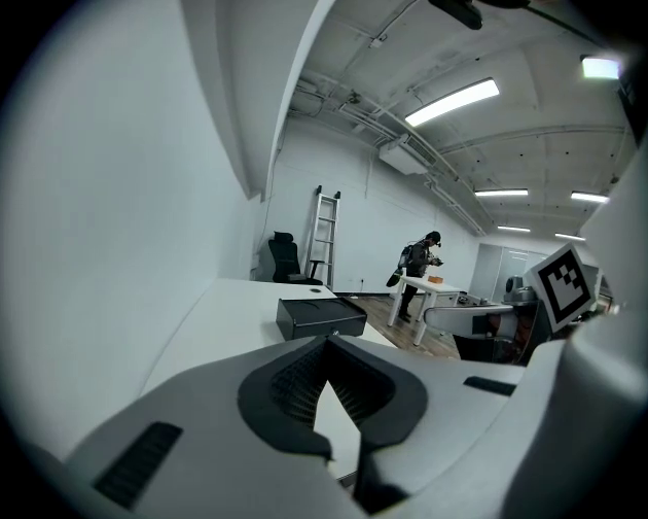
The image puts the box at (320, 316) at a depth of forty-one centimetres.
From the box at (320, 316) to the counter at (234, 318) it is twenty-seven centimetres.
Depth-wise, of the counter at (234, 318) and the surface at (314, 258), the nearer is the counter at (234, 318).
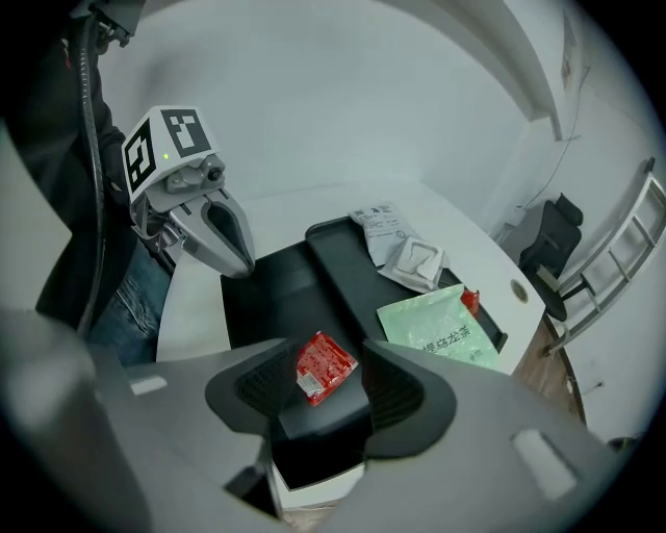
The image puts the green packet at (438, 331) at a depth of eleven centimetres.
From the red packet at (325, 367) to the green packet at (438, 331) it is twelve centimetres.
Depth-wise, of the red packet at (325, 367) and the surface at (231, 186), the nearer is the red packet at (325, 367).
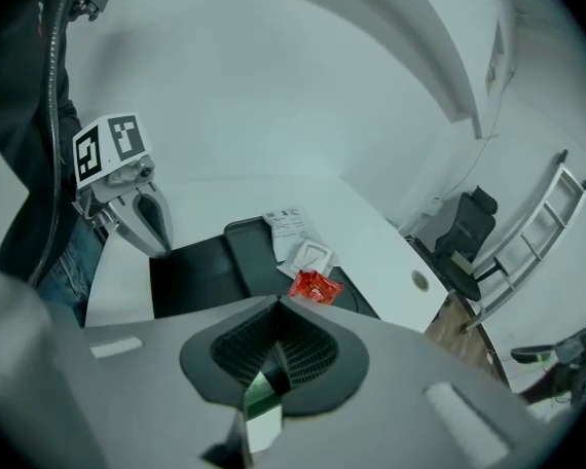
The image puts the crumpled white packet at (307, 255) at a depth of twenty-one centimetres.
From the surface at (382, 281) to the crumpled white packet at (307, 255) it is twenty-four centimetres.
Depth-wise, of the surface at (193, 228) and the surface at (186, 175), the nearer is the surface at (193, 228).
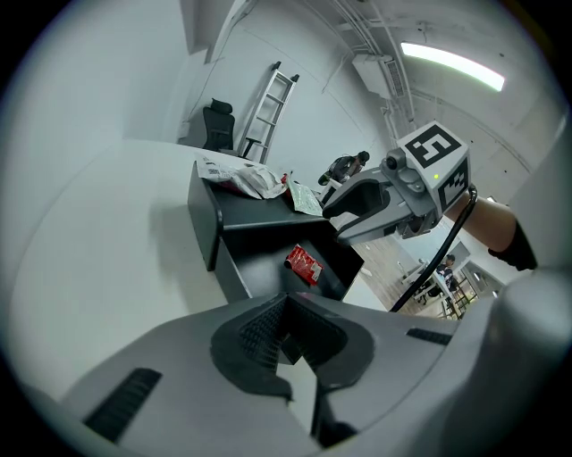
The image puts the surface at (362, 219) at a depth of fifteen centimetres.
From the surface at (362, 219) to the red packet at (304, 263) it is twelve centimetres.
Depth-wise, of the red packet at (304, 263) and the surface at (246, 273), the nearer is the surface at (246, 273).
